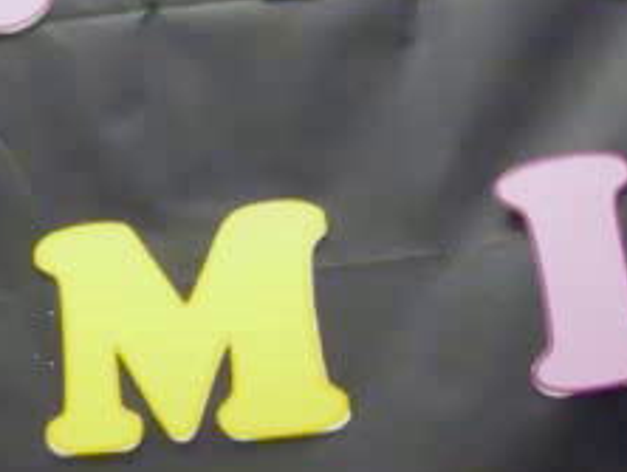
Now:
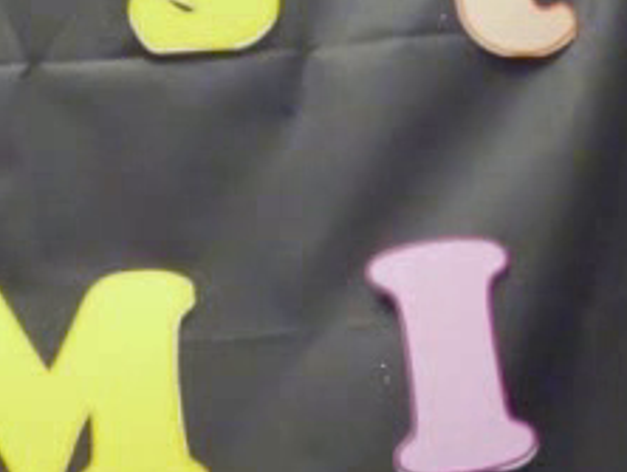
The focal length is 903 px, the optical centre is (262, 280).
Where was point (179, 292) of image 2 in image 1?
[310, 220]
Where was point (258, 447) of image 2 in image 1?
[397, 370]
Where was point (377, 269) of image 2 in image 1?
[504, 188]
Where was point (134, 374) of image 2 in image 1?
[270, 303]
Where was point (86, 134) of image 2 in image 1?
[209, 74]
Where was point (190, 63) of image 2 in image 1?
[306, 0]
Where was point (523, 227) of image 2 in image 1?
out of view
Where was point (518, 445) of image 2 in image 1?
out of view
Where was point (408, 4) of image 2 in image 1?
out of view
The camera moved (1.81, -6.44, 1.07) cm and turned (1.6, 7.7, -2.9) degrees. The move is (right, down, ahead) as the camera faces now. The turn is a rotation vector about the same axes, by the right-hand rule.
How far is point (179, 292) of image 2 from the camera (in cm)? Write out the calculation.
In image 1: (310, 220)
Lens distortion: too large to triangulate
Estimated depth ≈ 103.3 cm
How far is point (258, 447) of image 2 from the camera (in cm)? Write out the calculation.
In image 1: (397, 370)
Lens distortion: too large to triangulate
Estimated depth ≈ 99.2 cm
